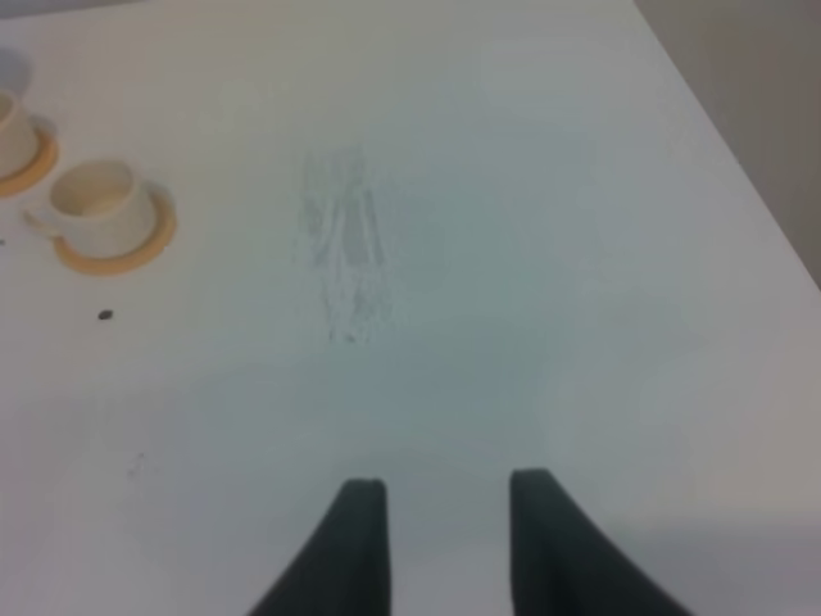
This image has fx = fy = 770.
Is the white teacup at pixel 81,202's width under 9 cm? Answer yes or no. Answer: Yes
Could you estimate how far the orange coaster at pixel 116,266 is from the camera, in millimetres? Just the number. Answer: 470
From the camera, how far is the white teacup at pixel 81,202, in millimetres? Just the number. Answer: 476
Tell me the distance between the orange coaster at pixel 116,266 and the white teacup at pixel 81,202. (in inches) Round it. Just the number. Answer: 2
